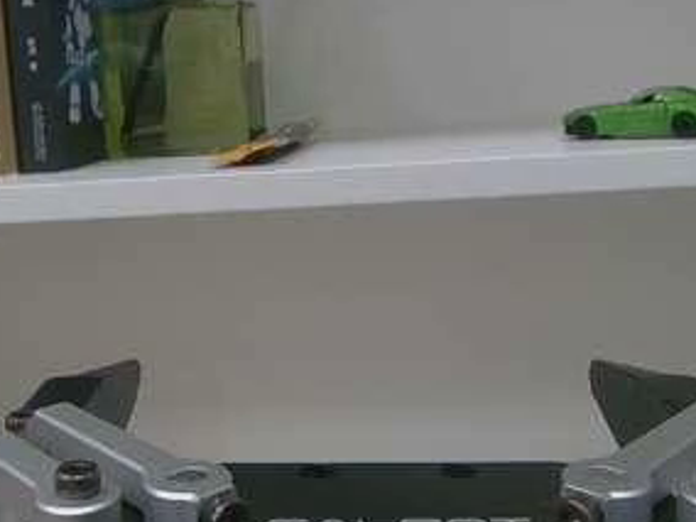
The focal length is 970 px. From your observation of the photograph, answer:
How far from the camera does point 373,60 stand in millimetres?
668

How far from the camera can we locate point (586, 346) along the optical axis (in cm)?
69.9

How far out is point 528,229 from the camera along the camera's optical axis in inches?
26.92

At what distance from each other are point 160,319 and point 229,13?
10.39 inches

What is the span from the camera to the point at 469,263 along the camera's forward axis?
27.24 inches

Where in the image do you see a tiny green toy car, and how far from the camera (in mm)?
(650, 116), 469 mm

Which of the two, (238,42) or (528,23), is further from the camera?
(528,23)

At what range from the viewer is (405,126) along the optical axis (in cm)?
67.6

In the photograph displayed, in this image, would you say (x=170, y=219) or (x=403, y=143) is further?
(x=170, y=219)

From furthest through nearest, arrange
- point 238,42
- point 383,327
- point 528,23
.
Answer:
point 383,327 → point 528,23 → point 238,42

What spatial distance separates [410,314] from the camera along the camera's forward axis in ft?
2.31

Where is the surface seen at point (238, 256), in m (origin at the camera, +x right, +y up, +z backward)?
(-0.079, 0.004, -0.703)

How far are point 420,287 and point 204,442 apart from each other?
0.20m

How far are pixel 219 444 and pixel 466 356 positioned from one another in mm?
196

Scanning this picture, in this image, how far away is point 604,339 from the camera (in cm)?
69.7

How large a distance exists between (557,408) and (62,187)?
40.8 centimetres

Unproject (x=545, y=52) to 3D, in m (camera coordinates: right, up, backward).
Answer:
(0.136, 0.144, -0.659)

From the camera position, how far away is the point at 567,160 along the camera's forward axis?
436mm
